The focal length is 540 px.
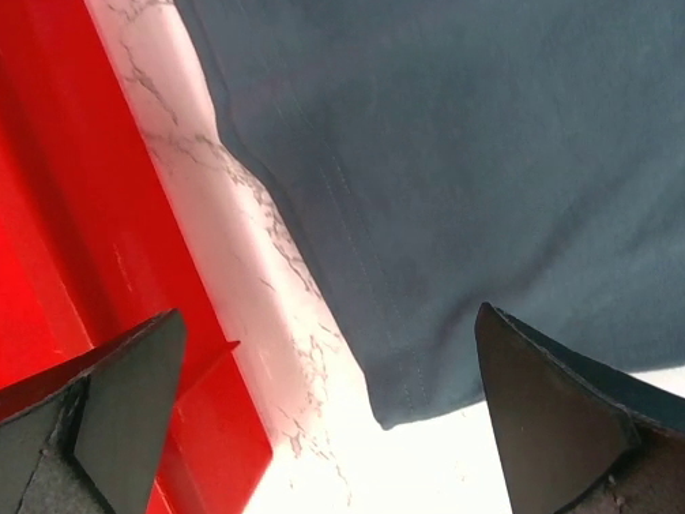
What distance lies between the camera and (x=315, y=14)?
6.83 inches

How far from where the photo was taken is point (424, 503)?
217 mm

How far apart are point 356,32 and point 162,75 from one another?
7.7cm

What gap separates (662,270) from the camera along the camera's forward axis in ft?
0.531

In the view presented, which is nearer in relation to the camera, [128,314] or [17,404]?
[17,404]

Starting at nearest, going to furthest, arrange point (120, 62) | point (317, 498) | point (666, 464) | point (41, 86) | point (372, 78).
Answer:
point (666, 464)
point (41, 86)
point (372, 78)
point (120, 62)
point (317, 498)

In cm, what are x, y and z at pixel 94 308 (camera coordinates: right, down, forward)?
(-6.9, 1.4, 14.6)

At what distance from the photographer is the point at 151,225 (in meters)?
0.192

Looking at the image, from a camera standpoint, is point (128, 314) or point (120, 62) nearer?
point (128, 314)

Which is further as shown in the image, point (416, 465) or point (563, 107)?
point (416, 465)

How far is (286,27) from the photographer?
17.8cm

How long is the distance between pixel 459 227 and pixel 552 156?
0.036 meters

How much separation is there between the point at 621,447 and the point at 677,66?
4.66 inches

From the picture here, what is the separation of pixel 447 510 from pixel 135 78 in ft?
0.689

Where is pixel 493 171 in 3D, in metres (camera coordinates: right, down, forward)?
(0.048, -0.027, 0.169)

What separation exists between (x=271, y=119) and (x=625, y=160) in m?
0.115

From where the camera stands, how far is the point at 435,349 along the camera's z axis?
194mm

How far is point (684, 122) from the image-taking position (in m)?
0.149

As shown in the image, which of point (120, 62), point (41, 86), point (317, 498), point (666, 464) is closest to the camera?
point (666, 464)

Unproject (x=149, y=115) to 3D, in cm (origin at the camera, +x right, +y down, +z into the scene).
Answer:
(-7.5, -5.5, 20.5)

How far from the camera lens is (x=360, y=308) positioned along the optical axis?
19.9cm

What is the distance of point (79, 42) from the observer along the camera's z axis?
0.591 feet

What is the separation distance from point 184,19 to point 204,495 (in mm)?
165
